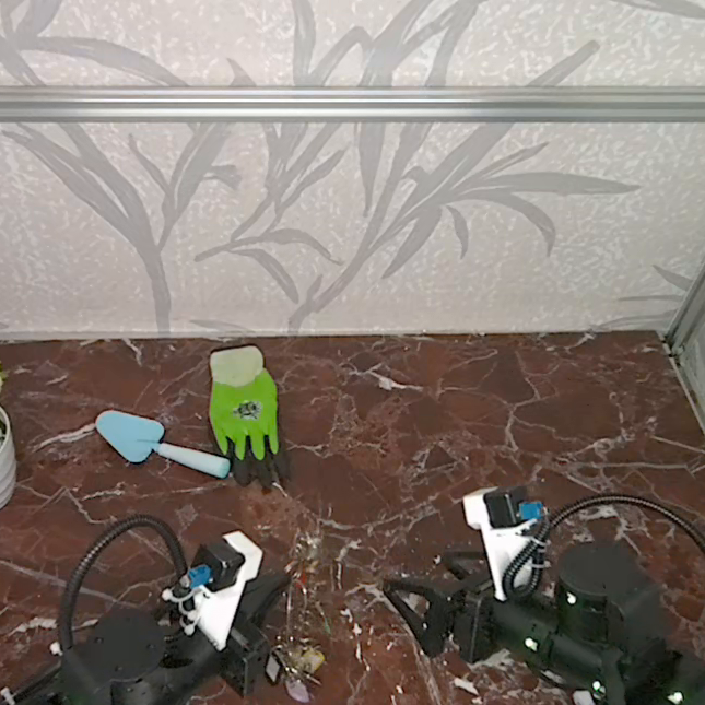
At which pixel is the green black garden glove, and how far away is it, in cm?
(244, 392), 115.3 cm
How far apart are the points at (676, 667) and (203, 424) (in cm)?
67.8
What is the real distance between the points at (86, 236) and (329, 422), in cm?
43.0
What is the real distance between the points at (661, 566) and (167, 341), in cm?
74.1
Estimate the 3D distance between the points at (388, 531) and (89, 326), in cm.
57.2
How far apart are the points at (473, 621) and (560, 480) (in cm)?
47.1
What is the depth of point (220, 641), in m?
0.658
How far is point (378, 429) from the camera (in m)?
1.121
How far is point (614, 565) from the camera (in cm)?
59.6
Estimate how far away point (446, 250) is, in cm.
116.4
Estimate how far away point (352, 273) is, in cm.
118.6
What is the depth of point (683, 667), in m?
0.596
